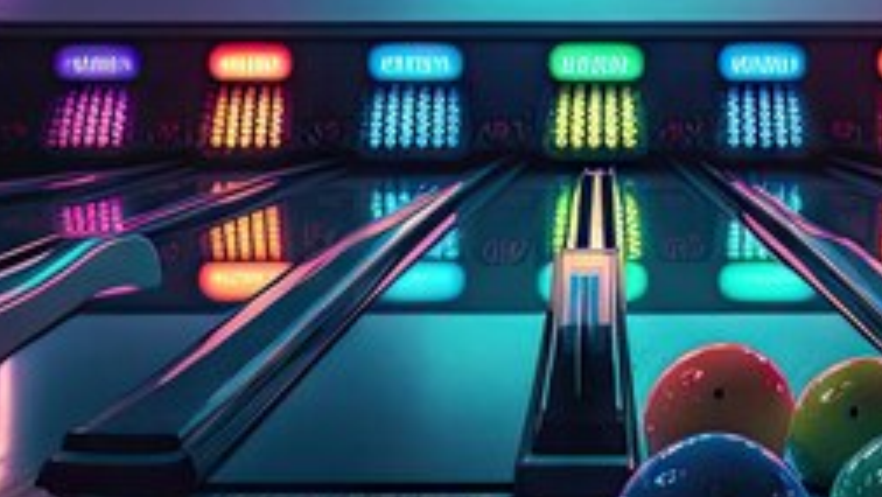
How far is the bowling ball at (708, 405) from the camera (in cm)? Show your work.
Endpoints: (645, 399), (794, 399)
Real size: about 21.7 cm
Apparent size = 794 - 645 = 149 px
Focal length: about 1160 px
Distance = focal length * real size / apparent size = 1160 * 21.7 / 149 = 168.9 cm
